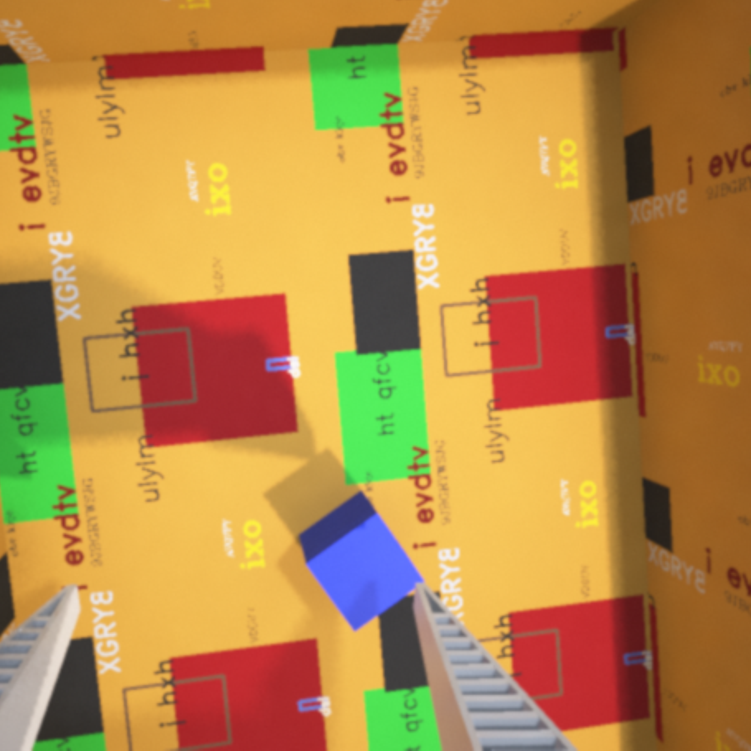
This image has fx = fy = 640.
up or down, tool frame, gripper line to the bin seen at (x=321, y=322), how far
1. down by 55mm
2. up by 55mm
2
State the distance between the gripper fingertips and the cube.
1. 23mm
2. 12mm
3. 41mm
3
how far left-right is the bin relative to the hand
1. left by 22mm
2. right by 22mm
2
